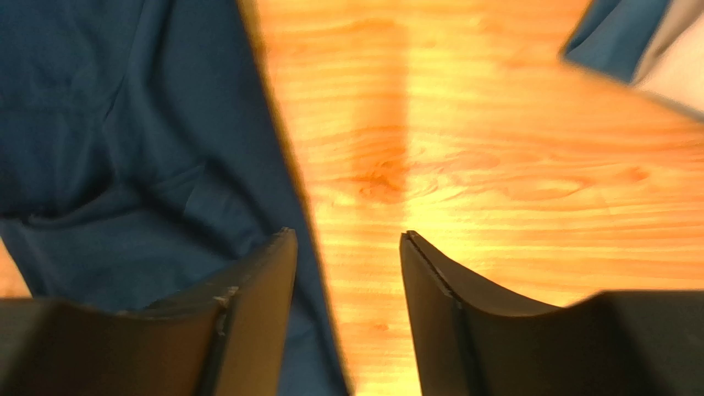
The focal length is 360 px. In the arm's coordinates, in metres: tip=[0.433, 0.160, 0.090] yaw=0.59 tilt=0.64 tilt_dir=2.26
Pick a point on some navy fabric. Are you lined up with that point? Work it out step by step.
Navy fabric: pixel (607, 44)
Where the gripper would land if lowered straight down: (356, 195)
Offset right in the picture ≈ 0.129 m
Offset up in the picture ≈ 0.082 m
Picture right, in the arm's axes = (cos(yaw), sin(yaw)) = (cos(0.59), sin(0.59)) = (0.831, 0.556)
Picture up, in the arm's axes = (-sin(yaw), cos(yaw)) = (-0.556, 0.831)
Move = offset right * picture right + offset up * picture up = 0.129 * (0.831, 0.556) + 0.082 * (-0.556, 0.831) = (0.062, 0.140) m
New position = tip + move = (0.433, 0.160) + (0.062, 0.140) = (0.495, 0.300) m
Length of the move = sqrt(0.062^2 + 0.140^2) = 0.153 m
Lined up (within 0.02 m)? 0.153 >= 0.02, so no
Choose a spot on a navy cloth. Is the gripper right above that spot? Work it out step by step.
Navy cloth: pixel (147, 193)
Where the gripper would land if lowered straight down: (356, 195)
Offset right in the picture ≈ -0.136 m
Offset up in the picture ≈ 0.000 m
Picture right, in the arm's axes = (cos(yaw), sin(yaw)) = (cos(0.59), sin(0.59)) = (0.831, 0.556)
Picture up, in the arm's axes = (-sin(yaw), cos(yaw)) = (-0.556, 0.831)
Move = offset right * picture right + offset up * picture up = -0.136 * (0.831, 0.556) + 0.000 * (-0.556, 0.831) = (-0.113, -0.076) m
New position = tip + move = (0.433, 0.160) + (-0.113, -0.076) = (0.320, 0.084) m
Length of the move = sqrt((-0.113)^2 + (-0.076)^2) = 0.136 m
Lined up (within 0.02 m)? 0.136 >= 0.02, so no
